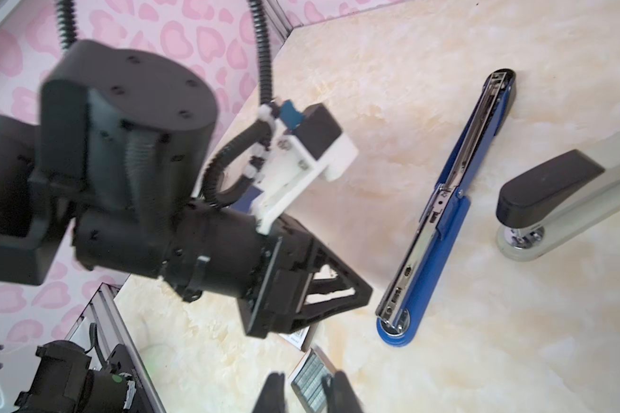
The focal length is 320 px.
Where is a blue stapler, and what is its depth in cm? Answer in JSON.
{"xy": [403, 306], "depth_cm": 28.8}
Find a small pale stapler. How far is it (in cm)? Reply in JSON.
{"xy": [570, 192], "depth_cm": 22.0}
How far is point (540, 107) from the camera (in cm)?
32.3
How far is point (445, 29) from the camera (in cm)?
46.1
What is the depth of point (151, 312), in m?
0.55
